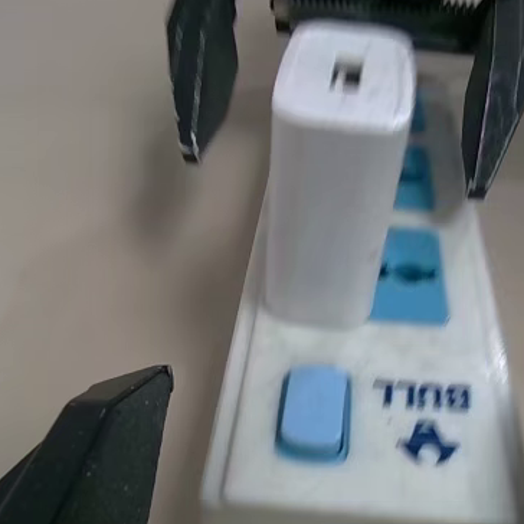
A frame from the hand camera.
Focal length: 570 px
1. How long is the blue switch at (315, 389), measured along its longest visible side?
Maybe 1.8 cm.
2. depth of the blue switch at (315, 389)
It's roughly 10.3 cm from the lens.
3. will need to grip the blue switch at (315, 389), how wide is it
1.2 cm wide.
